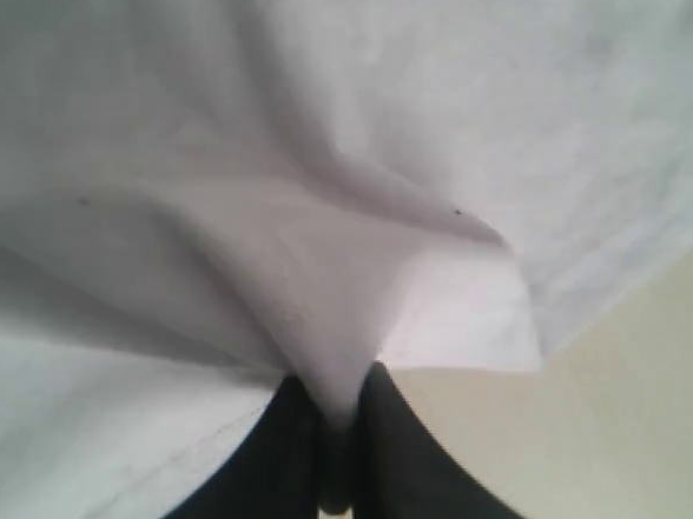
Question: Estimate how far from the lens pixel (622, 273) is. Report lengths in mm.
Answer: 186 mm

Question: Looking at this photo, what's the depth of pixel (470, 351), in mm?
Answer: 182 mm

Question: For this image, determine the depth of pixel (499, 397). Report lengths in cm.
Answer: 18.9 cm

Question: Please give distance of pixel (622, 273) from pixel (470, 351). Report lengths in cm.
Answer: 5.4 cm

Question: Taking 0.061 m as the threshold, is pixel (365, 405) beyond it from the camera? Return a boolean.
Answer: true

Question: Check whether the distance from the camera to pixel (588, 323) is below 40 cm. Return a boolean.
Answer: true

